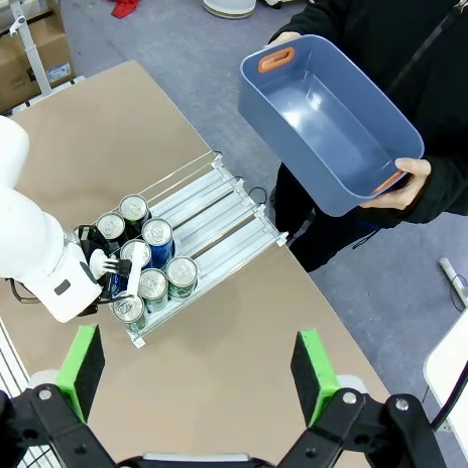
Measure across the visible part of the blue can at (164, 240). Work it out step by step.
Physical size ≈ 4.1 cm
Edges: (150, 245), (173, 238)
Size in the image = sqrt((173 - 150)^2 + (245 - 238)^2) = 24 px
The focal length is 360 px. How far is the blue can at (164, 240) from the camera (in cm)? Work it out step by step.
Distance = focal length * physical size / size in the image = 360 * 4.1 / 24 = 61.5 cm
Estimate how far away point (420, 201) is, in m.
0.494
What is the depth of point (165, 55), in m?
2.126
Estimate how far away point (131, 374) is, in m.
0.648
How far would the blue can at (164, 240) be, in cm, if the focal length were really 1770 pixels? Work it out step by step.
Distance = focal length * physical size / size in the image = 1770 * 4.1 / 24 = 302.4 cm
